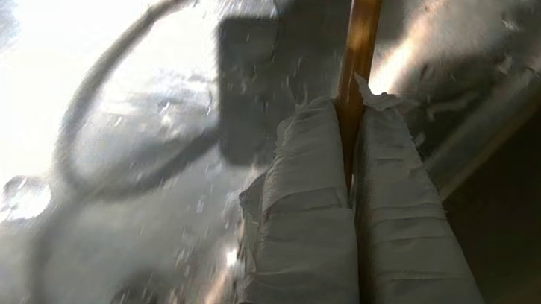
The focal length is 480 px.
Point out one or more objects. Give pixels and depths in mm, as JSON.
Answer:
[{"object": "sink", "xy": [43, 100], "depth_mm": 168}]

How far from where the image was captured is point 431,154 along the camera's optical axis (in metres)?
0.183

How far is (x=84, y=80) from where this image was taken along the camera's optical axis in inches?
6.51

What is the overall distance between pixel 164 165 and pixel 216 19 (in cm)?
5.8

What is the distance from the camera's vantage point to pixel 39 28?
157 millimetres

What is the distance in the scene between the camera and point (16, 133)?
0.173 m

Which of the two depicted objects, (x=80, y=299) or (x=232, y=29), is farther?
(x=80, y=299)

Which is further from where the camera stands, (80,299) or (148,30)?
(80,299)

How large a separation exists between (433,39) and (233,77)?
0.231 ft

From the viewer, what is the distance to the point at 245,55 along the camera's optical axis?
16.4 centimetres

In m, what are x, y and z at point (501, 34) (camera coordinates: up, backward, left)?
(0.041, -0.163, -0.081)

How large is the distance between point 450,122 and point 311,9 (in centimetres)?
6.8

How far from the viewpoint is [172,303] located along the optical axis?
0.686 ft

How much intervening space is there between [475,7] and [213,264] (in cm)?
14.0

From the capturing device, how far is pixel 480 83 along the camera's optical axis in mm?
171

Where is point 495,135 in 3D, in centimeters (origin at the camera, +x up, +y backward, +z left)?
(0.6, -17.8, -8.6)

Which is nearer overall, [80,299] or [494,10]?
[494,10]

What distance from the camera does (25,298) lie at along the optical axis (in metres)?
0.203
